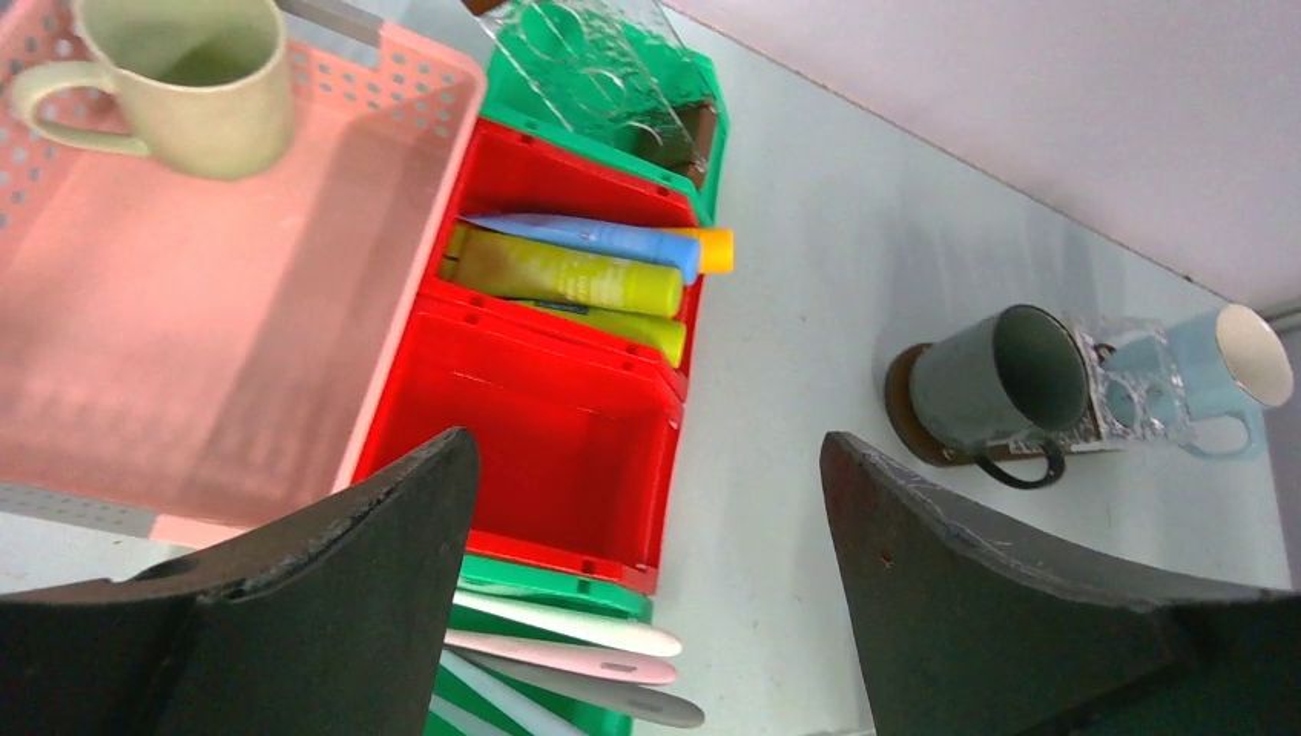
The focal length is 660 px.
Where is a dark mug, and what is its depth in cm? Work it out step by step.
Pixel: (991, 359)
Edges: (938, 441), (1086, 368)
Size in the image = sqrt((1086 - 938)^2 + (441 - 368)^2) = 165 px
Real size ≈ 11.1 cm
Distance = focal length * real size / size in the image = 660 * 11.1 / 165 = 44.4 cm
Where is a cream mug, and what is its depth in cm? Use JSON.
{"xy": [187, 62], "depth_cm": 39.3}
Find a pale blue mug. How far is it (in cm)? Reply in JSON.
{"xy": [1226, 345], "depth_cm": 51.1}
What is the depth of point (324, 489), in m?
0.36
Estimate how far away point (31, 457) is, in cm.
32.2
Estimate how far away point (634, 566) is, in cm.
37.2
